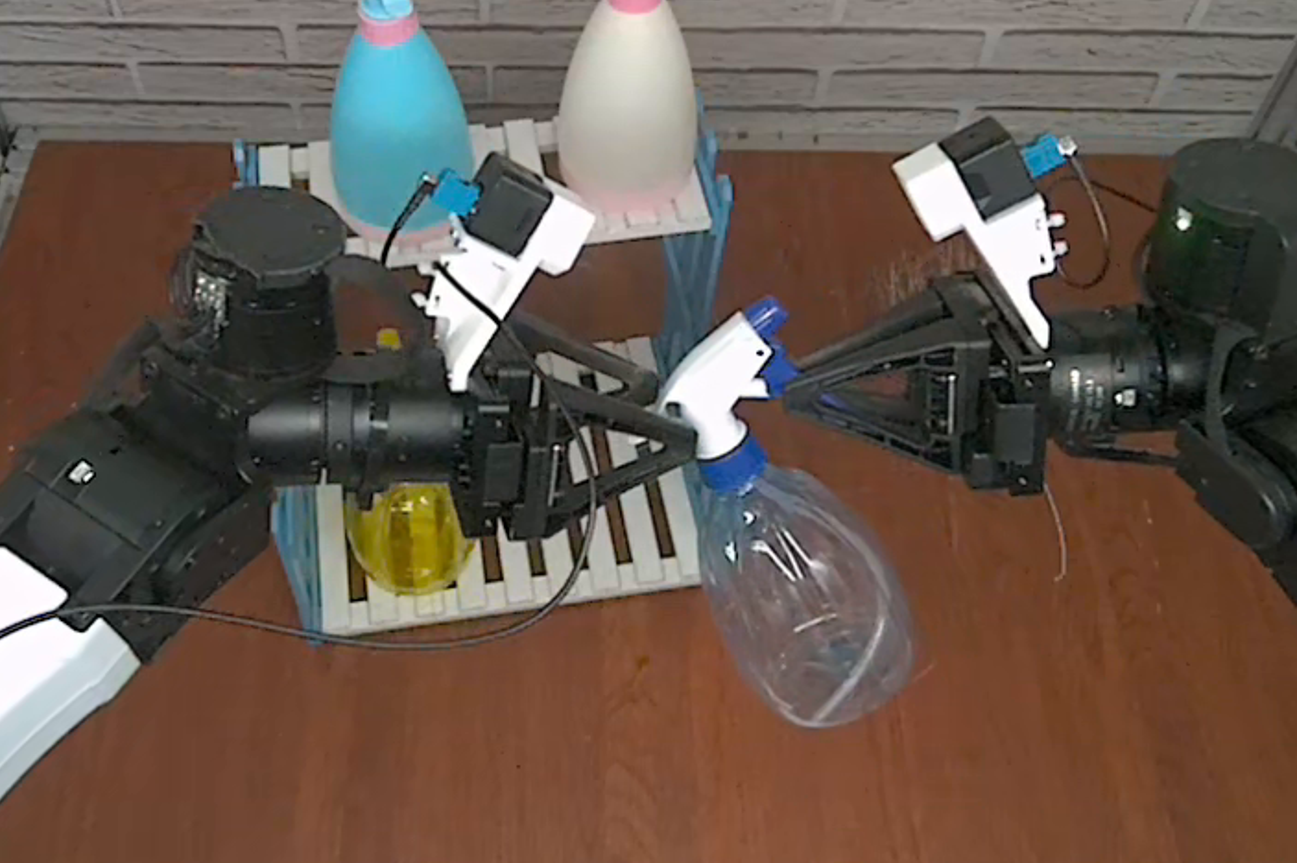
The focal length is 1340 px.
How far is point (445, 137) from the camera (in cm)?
74.0
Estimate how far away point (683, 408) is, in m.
0.586
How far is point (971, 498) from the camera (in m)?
0.998
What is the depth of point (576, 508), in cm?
54.8
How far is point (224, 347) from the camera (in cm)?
47.8
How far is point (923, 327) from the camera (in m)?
0.587
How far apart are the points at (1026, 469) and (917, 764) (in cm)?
41.4
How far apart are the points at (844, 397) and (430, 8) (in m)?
0.666
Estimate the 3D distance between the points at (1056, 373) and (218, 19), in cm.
83.4
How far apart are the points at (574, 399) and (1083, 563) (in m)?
0.602
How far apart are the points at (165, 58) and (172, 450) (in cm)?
74.8
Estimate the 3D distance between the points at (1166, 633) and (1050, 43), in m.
0.520
